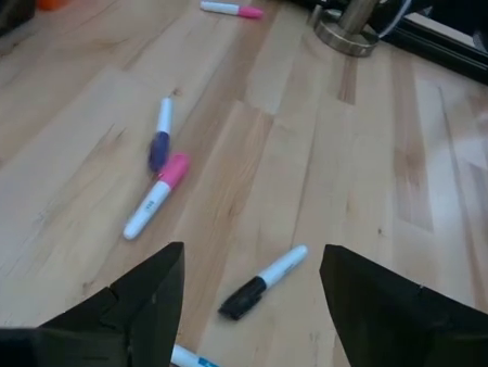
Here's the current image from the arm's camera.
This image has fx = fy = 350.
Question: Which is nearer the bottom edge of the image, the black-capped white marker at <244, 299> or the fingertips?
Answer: The black-capped white marker at <244, 299> is nearer the bottom of the image than the fingertips.

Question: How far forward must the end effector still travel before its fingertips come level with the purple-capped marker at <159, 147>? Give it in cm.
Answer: It's 18.8 cm.

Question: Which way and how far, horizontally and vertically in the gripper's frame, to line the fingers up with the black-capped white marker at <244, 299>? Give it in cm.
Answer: Move the gripper 0.3 cm to the right and 8.5 cm down.

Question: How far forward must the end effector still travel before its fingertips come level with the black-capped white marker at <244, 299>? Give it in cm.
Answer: It's 9.7 cm.

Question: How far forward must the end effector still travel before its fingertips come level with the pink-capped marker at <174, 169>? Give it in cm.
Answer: It's 17.0 cm.

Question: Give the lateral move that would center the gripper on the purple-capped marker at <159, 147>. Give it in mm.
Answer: 63 mm to the left, roughly.

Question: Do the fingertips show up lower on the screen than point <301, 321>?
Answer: No.

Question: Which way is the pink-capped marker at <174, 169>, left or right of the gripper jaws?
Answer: The pink-capped marker at <174, 169>? left.

